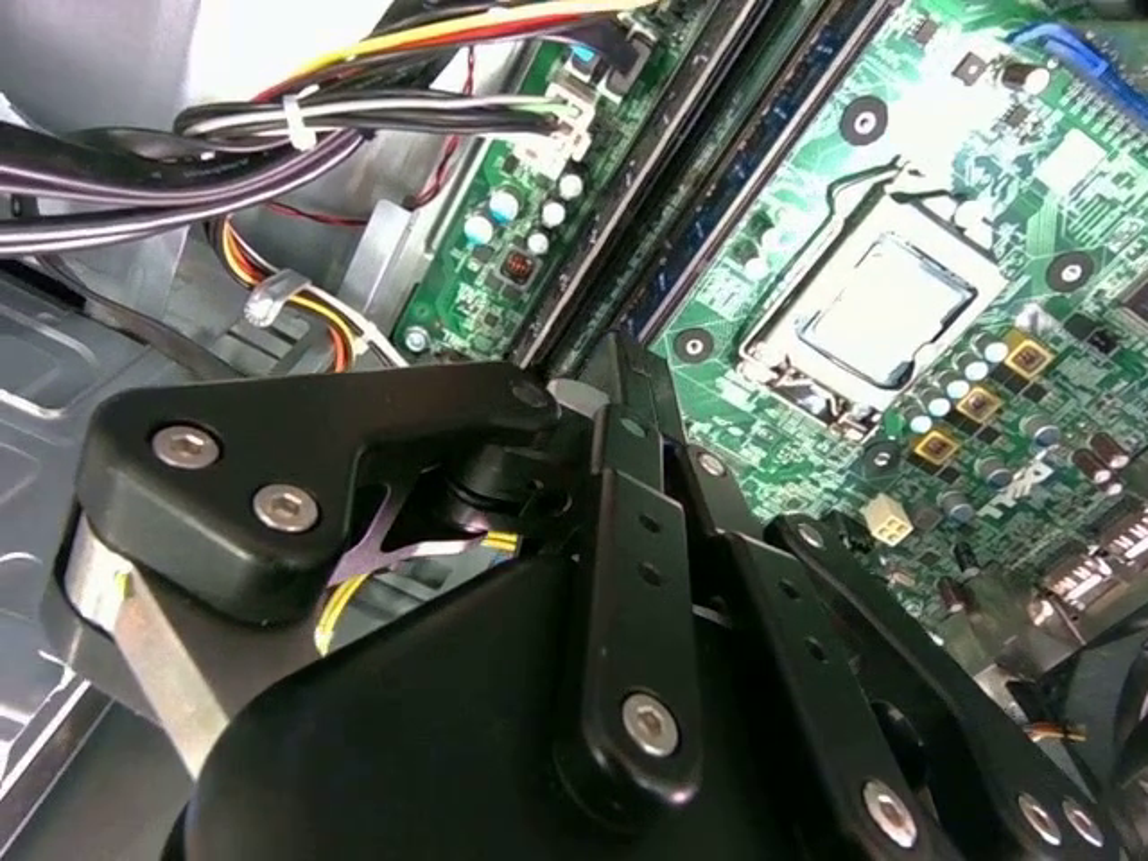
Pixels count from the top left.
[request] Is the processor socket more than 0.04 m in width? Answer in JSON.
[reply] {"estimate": true}
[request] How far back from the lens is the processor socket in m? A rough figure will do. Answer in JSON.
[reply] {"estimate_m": 0.20}
